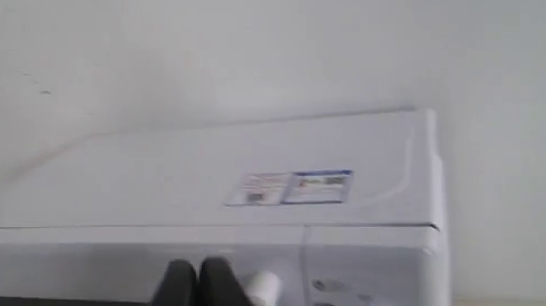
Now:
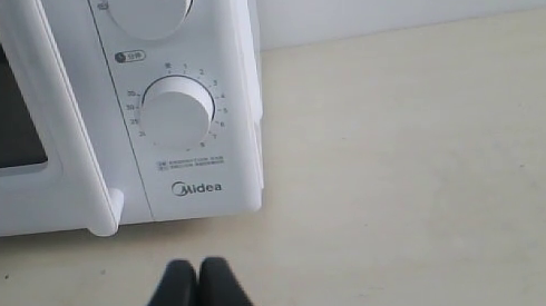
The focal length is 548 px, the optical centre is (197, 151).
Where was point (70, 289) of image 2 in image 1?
out of view
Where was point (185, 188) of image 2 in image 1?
out of view
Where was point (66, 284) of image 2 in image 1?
out of view
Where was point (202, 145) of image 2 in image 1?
out of view
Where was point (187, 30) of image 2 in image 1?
out of view
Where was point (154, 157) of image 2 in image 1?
out of view
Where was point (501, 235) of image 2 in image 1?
out of view
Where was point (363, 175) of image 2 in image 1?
out of view
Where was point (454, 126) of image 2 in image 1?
out of view
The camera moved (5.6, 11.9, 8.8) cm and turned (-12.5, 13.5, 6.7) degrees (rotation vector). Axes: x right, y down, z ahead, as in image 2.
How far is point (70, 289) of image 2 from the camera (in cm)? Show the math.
Match in image 1: out of view, so can't triangulate
Estimated depth ≈ 39.1 cm
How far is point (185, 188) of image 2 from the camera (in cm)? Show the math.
Match in image 1: out of view, so can't triangulate
Estimated depth ≈ 38.1 cm
